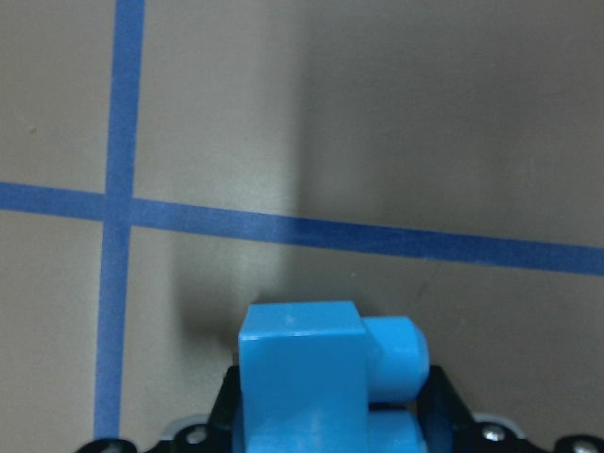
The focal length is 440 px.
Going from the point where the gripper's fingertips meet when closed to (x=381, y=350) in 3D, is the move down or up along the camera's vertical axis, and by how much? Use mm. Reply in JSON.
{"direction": "up", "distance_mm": 21}

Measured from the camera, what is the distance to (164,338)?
0.530 feet

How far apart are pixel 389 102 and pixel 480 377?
0.10m

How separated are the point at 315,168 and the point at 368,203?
0.02 meters

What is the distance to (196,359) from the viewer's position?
0.532 ft

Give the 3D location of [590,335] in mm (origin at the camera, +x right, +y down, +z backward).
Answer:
(103, 39, -157)

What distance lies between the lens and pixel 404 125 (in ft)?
0.49

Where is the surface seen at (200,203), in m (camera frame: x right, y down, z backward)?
(-0.037, -0.009, -0.156)

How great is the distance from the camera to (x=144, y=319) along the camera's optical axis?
0.16 metres

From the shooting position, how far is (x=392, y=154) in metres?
0.15

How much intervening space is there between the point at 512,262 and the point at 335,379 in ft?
0.26

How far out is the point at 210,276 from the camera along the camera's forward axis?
0.519ft

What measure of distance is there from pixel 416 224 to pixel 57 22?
0.14 meters

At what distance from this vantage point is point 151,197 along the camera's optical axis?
0.510 ft

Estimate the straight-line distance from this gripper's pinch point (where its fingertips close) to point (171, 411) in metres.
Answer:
0.06

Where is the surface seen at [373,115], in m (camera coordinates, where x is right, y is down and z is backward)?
(0.024, -0.039, -0.150)

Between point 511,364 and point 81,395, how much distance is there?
161 mm

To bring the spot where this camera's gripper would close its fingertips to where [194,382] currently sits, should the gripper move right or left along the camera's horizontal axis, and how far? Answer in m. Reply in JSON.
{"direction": "left", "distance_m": 0.053}

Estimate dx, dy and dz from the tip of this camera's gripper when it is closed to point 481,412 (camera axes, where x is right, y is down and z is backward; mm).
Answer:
(53, 11, -2)

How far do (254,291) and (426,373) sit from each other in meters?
0.06

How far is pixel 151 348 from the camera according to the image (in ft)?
0.53

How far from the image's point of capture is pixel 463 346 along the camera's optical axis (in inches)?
6.26
